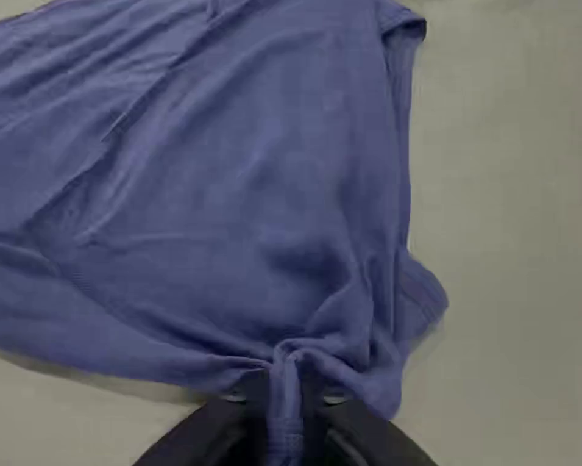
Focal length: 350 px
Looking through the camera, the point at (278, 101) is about 14.6 centimetres away.
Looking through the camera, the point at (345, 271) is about 11.6 centimetres away.
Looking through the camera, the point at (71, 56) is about 15.9 centimetres away.
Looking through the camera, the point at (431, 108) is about 20.0 centimetres away.
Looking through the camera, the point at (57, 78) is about 15.5 centimetres away.
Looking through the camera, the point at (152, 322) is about 10.9 centimetres away.
